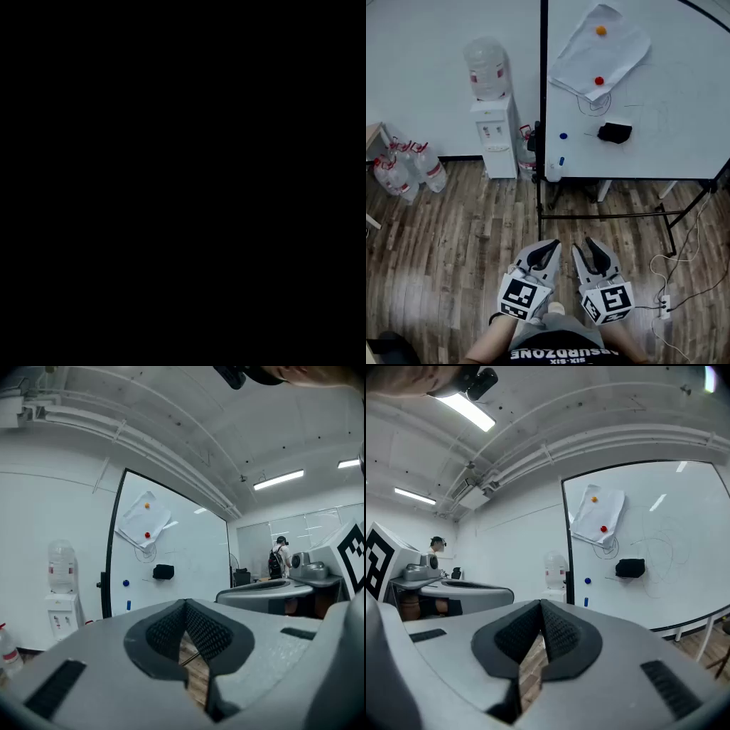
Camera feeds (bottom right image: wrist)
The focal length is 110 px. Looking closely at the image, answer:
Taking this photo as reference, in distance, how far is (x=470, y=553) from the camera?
282.3 centimetres

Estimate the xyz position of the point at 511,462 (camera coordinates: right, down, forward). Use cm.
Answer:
(-73.4, -178.5, 179.5)

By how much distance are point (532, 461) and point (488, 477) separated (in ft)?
3.608

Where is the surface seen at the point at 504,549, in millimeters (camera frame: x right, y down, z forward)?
(-912, 23, 2129)

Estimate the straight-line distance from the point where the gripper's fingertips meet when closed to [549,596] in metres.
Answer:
1.270

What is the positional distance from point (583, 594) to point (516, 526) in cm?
187.6

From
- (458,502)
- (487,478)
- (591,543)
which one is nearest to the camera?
(591,543)

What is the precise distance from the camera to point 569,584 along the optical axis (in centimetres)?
53.6

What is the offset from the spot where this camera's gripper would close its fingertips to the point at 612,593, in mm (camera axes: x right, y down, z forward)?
(315, 156, 335)

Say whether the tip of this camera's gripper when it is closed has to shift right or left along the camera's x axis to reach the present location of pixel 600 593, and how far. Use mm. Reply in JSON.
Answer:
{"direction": "right", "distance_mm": 265}

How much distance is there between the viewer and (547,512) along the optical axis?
5.852 feet

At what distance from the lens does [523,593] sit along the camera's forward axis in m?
1.749

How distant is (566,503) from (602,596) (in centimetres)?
53.8

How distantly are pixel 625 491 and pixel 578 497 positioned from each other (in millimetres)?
258

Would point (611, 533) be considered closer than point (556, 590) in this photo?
Yes

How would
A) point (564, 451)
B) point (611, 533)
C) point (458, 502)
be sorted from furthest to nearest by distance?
1. point (458, 502)
2. point (564, 451)
3. point (611, 533)

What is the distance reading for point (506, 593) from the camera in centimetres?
11.6

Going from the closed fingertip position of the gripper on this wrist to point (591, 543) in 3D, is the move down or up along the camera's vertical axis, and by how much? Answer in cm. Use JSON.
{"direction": "up", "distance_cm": 7.2}

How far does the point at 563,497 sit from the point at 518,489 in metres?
2.045

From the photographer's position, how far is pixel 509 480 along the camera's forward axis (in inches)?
71.39

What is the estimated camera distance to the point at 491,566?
2244 mm

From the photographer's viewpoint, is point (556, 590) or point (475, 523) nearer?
point (556, 590)

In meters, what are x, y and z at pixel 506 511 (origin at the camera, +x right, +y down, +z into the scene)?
(-0.927, -0.841, 2.271)

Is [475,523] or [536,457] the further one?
[475,523]

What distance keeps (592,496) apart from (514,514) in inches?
75.83

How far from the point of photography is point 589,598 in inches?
19.11

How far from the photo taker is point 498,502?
2.488m
